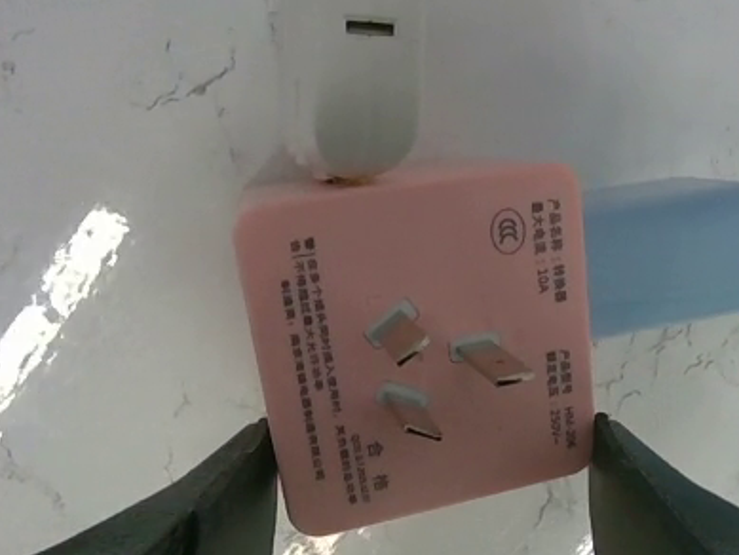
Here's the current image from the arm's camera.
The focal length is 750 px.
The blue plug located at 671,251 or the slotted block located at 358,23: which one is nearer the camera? slotted block
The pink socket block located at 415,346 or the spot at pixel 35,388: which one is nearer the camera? pink socket block located at 415,346
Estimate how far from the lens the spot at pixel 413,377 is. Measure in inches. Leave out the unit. 4.9
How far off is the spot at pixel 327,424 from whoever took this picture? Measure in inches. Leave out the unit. 4.9
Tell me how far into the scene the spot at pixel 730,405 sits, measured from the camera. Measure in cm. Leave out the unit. 21.2
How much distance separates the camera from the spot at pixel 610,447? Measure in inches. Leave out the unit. 4.9
